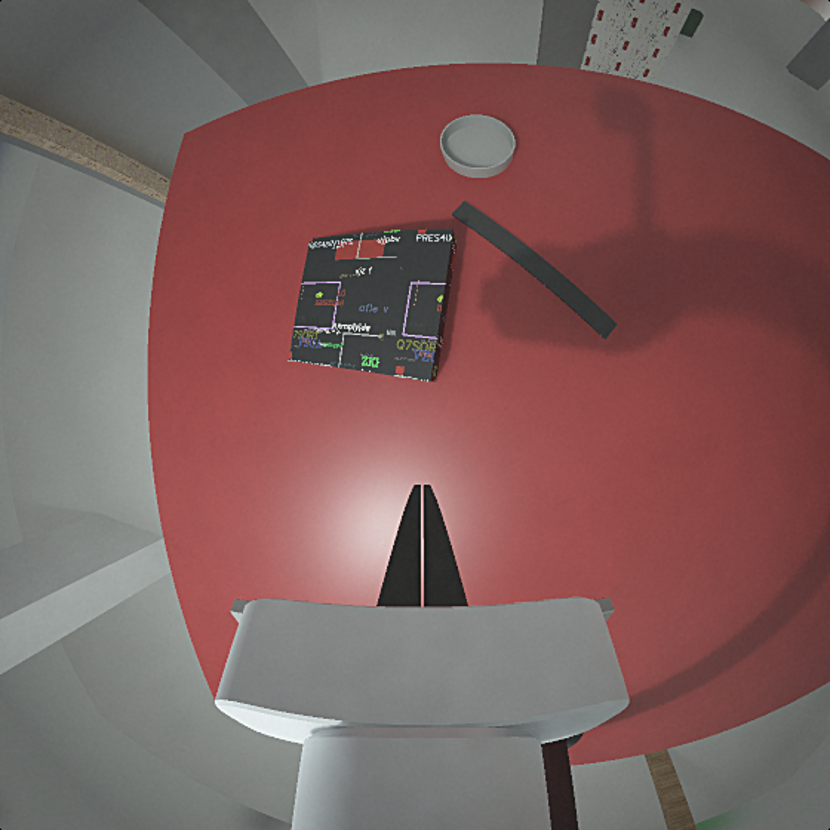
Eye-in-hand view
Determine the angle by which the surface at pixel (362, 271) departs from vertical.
approx. 75 deg
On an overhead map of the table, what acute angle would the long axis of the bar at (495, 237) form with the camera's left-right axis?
approx. 41 deg
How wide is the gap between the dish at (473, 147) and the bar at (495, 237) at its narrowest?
approx. 2.9 cm
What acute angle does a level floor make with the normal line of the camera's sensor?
approx. 79 deg
